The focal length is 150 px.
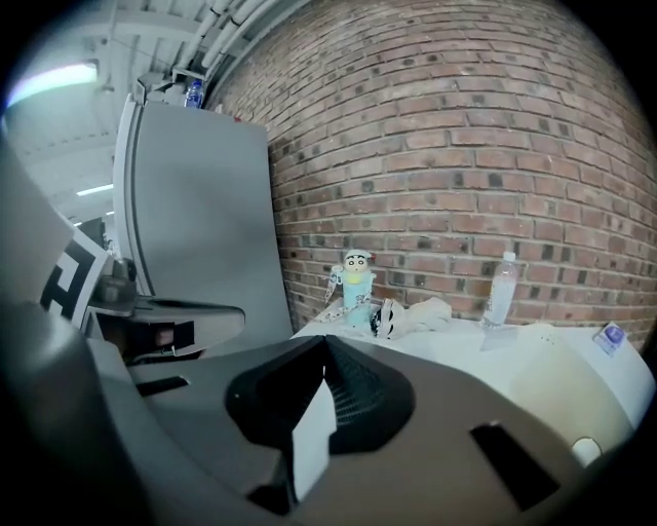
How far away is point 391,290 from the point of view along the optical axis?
0.496 meters

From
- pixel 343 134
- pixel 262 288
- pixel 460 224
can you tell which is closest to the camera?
pixel 460 224

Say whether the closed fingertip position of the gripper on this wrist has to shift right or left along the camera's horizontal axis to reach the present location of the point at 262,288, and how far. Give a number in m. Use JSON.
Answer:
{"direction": "left", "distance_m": 0.272}

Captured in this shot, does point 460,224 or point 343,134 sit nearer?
point 460,224

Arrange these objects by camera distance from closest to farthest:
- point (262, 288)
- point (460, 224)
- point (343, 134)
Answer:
point (460, 224) < point (343, 134) < point (262, 288)

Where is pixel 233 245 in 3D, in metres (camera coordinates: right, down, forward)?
(-0.340, -0.058, 0.501)

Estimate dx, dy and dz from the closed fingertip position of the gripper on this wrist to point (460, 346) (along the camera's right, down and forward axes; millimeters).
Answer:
(331, 158, 178)

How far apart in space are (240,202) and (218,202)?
0.085 m

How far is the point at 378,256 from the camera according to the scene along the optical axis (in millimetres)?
494

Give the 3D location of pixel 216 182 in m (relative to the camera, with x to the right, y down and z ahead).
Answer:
(-0.377, -0.264, 0.418)

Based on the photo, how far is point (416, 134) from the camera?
12.77 inches

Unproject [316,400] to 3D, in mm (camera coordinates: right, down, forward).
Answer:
(-22, 255, 228)

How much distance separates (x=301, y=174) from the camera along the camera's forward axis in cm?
57.5

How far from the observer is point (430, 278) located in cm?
41.5

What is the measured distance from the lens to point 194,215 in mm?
378

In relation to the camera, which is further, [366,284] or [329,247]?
[329,247]

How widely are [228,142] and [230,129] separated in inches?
2.18

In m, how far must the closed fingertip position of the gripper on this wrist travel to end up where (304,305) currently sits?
0.701

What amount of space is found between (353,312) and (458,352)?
283 mm

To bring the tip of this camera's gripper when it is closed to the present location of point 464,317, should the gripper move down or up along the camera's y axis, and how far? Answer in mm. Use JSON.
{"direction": "down", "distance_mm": 122}

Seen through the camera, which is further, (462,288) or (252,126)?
(252,126)

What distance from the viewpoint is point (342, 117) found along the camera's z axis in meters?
0.418

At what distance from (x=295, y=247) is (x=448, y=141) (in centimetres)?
67.5

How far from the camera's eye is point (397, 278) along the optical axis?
1.555 ft

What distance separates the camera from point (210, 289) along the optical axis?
44.0cm

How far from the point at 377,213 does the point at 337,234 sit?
0.544 feet

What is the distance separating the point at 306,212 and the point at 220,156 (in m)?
0.383
